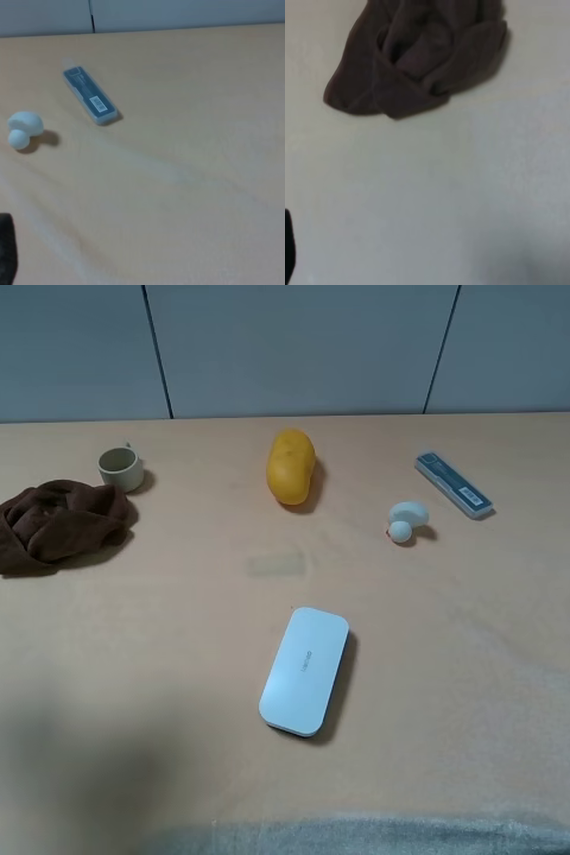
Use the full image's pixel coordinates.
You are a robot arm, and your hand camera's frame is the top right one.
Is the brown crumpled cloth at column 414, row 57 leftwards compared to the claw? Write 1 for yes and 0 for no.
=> 1
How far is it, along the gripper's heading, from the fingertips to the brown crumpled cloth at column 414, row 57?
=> 20.7 cm in the pointing direction.
